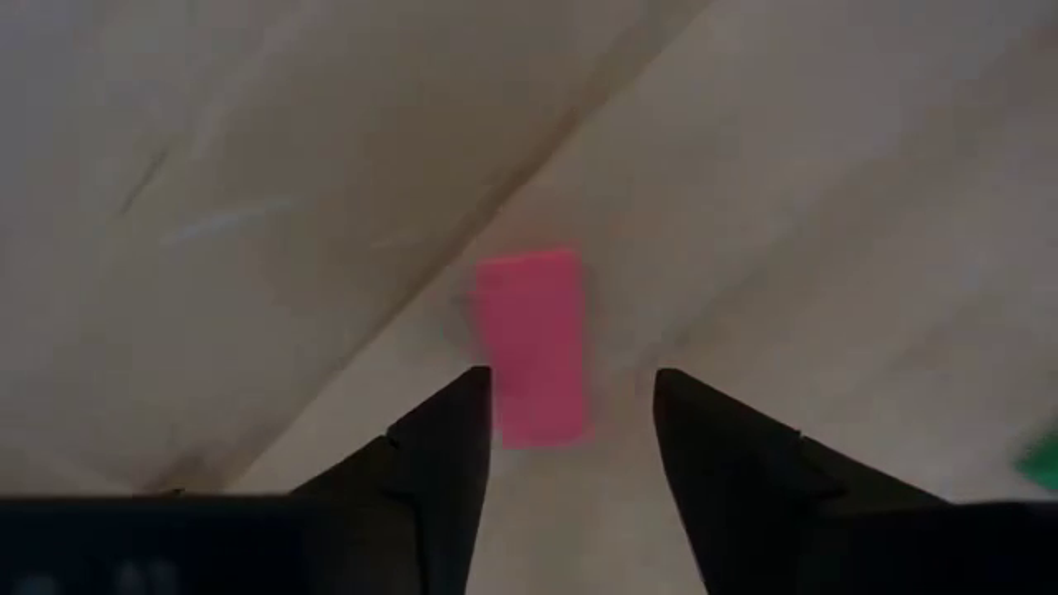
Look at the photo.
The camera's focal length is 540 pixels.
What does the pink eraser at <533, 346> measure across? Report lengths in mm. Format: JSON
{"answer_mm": 21}
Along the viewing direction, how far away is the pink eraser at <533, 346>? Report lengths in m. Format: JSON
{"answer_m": 0.116}
